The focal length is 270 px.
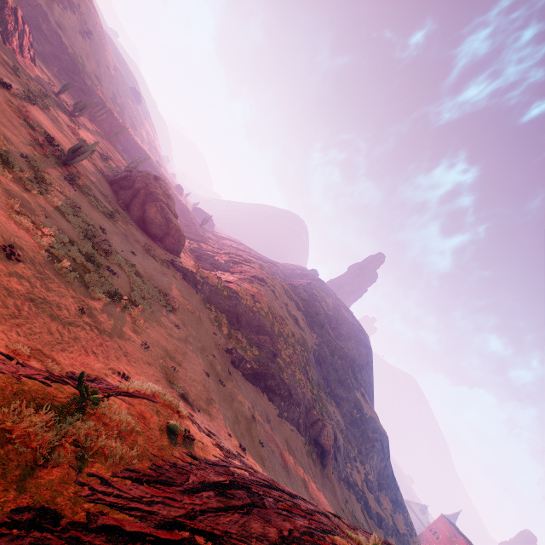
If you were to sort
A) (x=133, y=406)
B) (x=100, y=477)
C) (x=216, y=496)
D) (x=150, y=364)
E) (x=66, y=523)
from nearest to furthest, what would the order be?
(x=66, y=523), (x=100, y=477), (x=216, y=496), (x=133, y=406), (x=150, y=364)

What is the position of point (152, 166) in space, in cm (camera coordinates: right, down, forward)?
(-3021, -2677, 6881)

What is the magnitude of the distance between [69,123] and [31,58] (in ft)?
31.6

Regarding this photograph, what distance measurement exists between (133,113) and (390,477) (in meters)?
110

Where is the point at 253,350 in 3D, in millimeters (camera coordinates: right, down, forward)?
(-2050, 8337, 29156)

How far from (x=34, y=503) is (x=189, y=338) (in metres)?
17.5

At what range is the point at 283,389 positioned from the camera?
97.6 feet

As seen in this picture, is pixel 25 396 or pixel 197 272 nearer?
pixel 25 396

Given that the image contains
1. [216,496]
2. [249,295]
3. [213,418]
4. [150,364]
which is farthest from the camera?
[249,295]

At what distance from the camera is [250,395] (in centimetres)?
2475

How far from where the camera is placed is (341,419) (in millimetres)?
45438

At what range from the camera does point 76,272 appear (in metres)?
12.0

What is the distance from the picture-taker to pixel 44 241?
448 inches

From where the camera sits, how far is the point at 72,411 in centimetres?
429

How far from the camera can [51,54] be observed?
1893 inches

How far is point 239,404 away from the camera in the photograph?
67.3ft

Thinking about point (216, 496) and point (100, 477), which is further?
point (216, 496)

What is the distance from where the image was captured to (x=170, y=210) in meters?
31.9

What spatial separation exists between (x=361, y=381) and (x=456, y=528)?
43452 mm

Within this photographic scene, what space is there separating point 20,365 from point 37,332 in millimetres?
2296

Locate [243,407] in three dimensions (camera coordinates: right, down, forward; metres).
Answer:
(-2.24, 10.29, 20.77)

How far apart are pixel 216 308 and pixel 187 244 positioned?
97.8 feet
